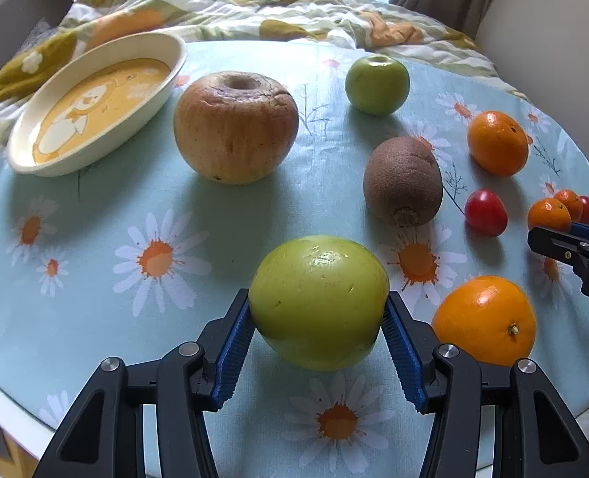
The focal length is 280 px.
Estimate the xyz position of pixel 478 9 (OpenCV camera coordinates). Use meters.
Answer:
(0.826, -1.060, 0.743)

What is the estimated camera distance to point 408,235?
0.164 m

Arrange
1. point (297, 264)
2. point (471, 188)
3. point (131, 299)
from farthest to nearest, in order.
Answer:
point (471, 188) → point (131, 299) → point (297, 264)

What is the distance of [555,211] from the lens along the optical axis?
0.132 metres

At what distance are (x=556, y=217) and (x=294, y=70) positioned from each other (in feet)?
0.853

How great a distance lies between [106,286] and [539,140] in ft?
1.470

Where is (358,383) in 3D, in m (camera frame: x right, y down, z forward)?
(0.030, 0.073, 0.125)

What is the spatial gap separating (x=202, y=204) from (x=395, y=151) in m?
0.121

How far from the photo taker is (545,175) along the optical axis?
203 mm

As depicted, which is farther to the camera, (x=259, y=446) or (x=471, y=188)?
(x=471, y=188)

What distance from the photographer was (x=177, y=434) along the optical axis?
1.81 inches

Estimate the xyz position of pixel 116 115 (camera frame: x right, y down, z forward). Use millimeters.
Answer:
(-159, -103, 192)

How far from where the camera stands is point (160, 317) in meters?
0.135

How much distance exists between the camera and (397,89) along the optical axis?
0.582ft

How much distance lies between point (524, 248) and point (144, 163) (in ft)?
0.967

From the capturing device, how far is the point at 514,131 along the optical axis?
0.160 metres

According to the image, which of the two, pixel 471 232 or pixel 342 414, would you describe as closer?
pixel 342 414

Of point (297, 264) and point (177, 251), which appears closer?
point (297, 264)

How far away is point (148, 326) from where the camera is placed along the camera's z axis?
5.21 inches

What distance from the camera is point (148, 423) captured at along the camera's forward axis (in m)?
0.108

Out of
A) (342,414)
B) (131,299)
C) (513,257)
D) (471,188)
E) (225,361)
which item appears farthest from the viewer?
(471,188)

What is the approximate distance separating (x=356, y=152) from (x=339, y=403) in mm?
162

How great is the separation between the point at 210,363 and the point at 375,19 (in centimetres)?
91.9
